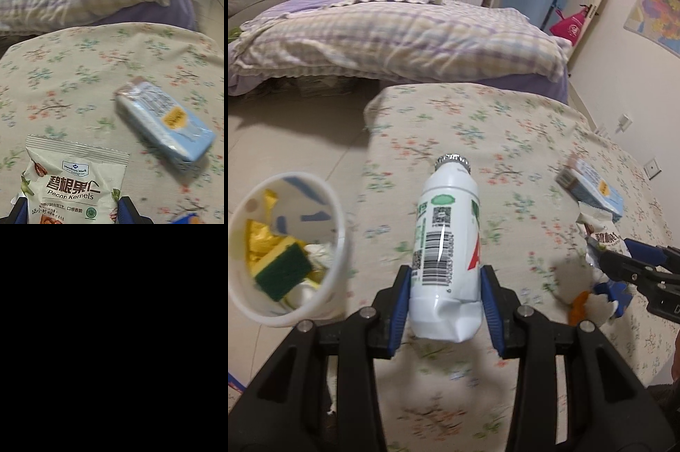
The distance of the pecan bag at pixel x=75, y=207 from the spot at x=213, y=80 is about twelve inches.
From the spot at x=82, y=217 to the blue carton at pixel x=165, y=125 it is five inches.
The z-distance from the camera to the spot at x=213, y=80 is eleven inches.
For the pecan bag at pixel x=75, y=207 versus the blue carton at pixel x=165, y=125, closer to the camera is the pecan bag.
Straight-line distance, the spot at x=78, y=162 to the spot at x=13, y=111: seven inches.
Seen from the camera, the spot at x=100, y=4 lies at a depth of fifteen inches.
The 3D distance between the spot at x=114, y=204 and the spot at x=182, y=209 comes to four inches.
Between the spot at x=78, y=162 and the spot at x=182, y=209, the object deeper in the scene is the spot at x=182, y=209.
